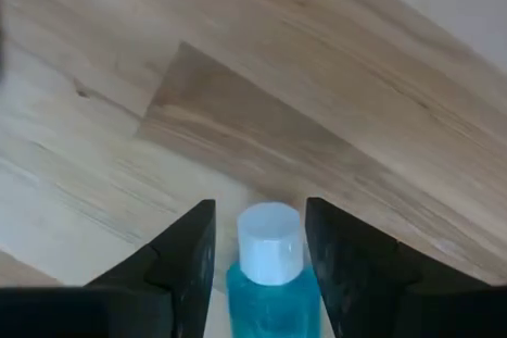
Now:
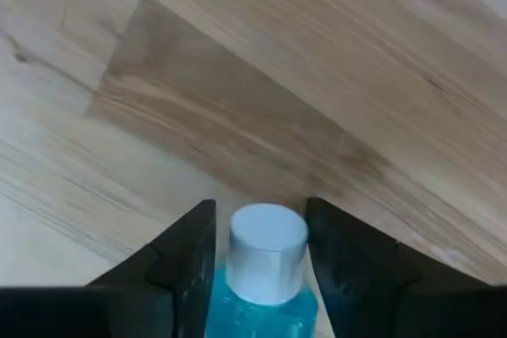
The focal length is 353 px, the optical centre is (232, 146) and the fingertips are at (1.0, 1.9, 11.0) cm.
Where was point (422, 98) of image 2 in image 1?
[415, 117]
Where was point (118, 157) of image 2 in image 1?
[162, 170]
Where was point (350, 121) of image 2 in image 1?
[353, 136]
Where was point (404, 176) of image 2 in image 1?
[401, 180]
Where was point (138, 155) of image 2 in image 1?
[179, 169]
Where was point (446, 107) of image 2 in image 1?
[435, 123]
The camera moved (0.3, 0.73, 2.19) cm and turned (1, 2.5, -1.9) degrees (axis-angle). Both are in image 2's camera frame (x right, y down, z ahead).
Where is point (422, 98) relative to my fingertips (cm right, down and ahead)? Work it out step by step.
In image 1: (415, 117)
Lens distortion: small
Without the rotation = (415, 117) rotated by (-1, -2.5, 1.9) degrees = (396, 129)
Disparity in y = 129 - 98 = 31 px
Pixels from centre = 129 - 146 = -17 px
Depth = (focal length · move down - pixels from centre · move ahead) / disparity = (353 · 0.73 - (-17) · 2.19) / 31 = (257.69 - (-37.23)) / 31 = 294.92 / 31 = 9.5 cm
Right of the camera = (x - centre x) · depth / focal length = (422 - 232) · 9.5 / 353 = 5.1 cm
Down from the camera = (y - centre y) · depth / focal length = (98 - 146) · 9.5 / 353 = -1.3 cm
Offset = (right, down, depth) - fingertips = (5.1, -1.3, 9.5) - (1.0, 1.9, 11.0) = (4.1, -3.2, -1.5) cm
Is that point where the fingertips would close? no
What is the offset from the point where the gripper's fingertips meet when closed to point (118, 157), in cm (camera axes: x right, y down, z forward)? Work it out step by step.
In image 1: (162, 170)
Lens distortion: small
Without the rotation = (162, 170) rotated by (-1, -2.5, 1.9) degrees = (145, 174)
Disparity in x = 145 - 118 = 27 px
Pixels from centre = 145 - 232 = -87 px
Depth = (focal length · move right - pixels from centre · move ahead) / disparity = (353 · 0.3 - (-87) · 2.19) / 27 = (105.9 - (-190.53)) / 27 = 296.43 / 27 = 11.0 cm
Right of the camera = (x - centre x) · depth / focal length = (118 - 232) · 11.0 / 353 = -3.6 cm
Down from the camera = (y - centre y) · depth / focal length = (157 - 146) · 11.0 / 353 = 0.3 cm
Offset = (right, down, depth) - fingertips = (-3.6, 0.3, 11.0) - (1.0, 1.9, 11.0) = (-4.6, -1.6, 0.0) cm
Is that point where the fingertips would close? maybe
